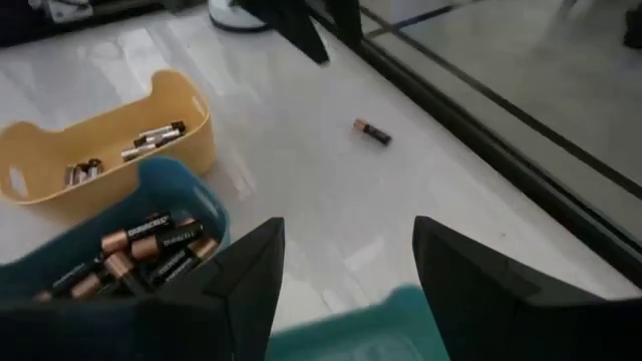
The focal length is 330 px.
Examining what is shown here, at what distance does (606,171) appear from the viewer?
1422 millimetres

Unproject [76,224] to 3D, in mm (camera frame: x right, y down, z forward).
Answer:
(-180, 31, 241)

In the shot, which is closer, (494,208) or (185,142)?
(185,142)

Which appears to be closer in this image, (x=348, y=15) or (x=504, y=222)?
(x=348, y=15)

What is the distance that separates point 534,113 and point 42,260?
1948 mm

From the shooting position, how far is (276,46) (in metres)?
0.445

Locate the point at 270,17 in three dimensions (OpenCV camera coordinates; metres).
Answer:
(-0.036, -0.119, 0.235)

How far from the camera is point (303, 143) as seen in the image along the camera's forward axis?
33.4 cm

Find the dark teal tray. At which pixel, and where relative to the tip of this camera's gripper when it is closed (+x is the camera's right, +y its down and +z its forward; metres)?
(166, 192), offset (-0.130, -0.011, 0.145)

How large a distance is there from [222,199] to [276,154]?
0.069 meters

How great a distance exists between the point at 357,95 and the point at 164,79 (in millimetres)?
204

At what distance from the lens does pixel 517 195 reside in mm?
297

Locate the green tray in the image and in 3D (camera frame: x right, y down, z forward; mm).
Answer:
(381, 326), at (42, 97, 221)

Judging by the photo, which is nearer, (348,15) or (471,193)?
(348,15)

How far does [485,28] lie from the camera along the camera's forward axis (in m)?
2.130

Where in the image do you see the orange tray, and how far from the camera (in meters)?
(151, 135), 0.315 meters

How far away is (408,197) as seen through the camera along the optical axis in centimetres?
29.6

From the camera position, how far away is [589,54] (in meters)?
1.964

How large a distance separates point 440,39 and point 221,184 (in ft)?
7.001

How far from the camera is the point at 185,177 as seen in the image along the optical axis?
0.787ft
